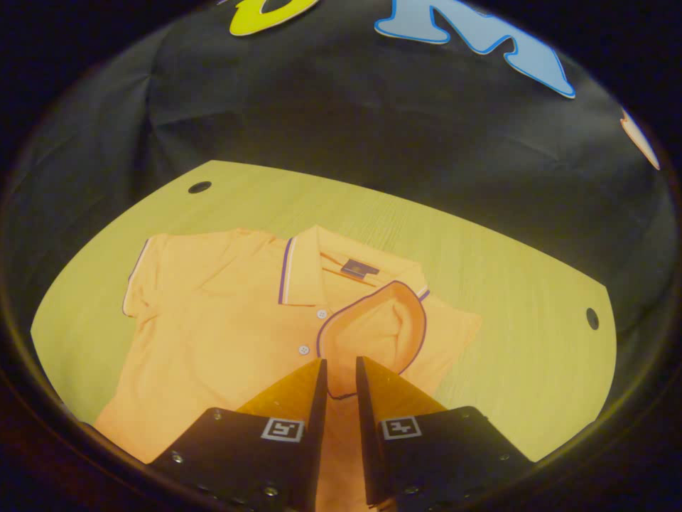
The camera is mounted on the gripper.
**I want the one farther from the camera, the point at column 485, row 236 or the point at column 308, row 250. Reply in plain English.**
For the point at column 485, row 236 versus the point at column 308, row 250, the deeper object is the point at column 485, row 236.

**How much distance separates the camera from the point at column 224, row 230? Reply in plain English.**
The picture puts the point at column 224, row 230 at a depth of 29.4 cm.

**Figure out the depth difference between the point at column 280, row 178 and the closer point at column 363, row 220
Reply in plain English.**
Subtracting the depth of the point at column 363, row 220 from that of the point at column 280, row 178 gives 8.8 cm.

